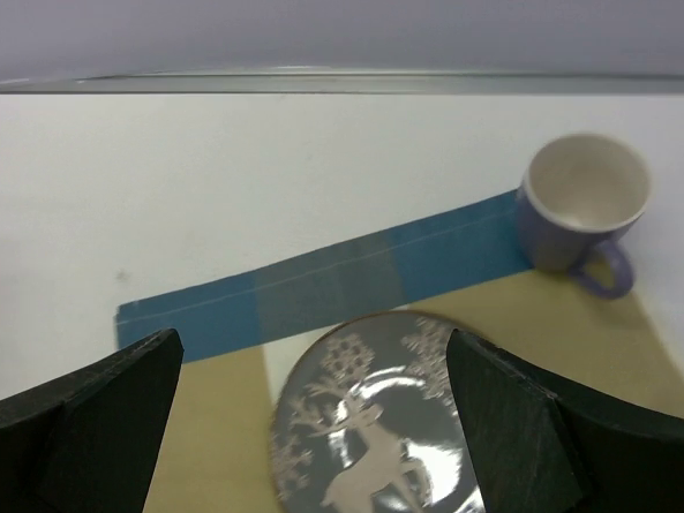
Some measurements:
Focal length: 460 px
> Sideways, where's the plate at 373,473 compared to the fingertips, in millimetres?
48 right
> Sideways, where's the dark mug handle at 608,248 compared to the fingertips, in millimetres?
201 right
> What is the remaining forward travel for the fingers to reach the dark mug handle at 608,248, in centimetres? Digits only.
13.4
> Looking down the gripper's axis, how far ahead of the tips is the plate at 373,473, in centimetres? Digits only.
3.4
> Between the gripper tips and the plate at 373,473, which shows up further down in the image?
the plate at 373,473
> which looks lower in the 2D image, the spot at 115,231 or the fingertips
the fingertips
